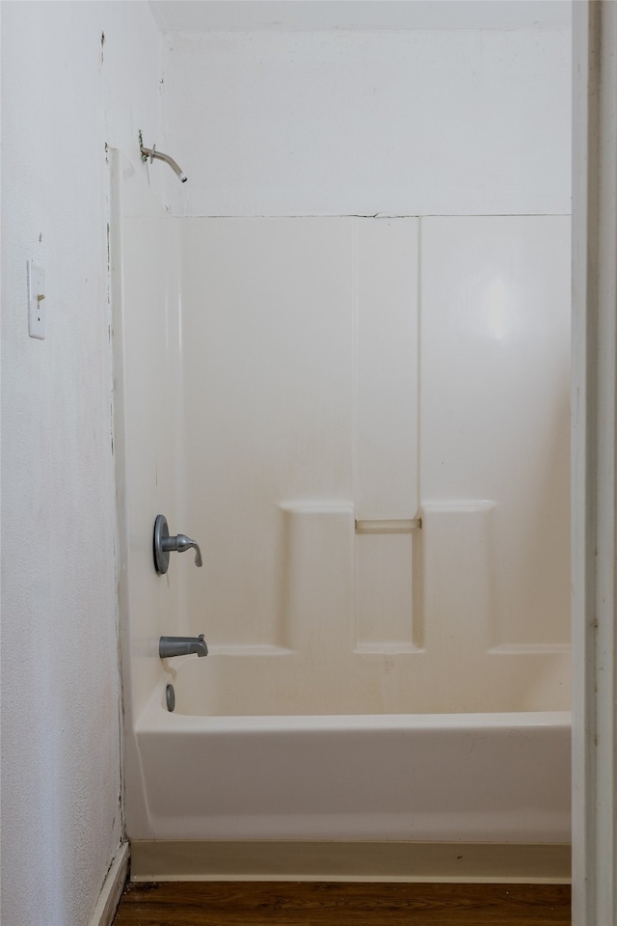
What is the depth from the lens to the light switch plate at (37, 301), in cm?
120.5
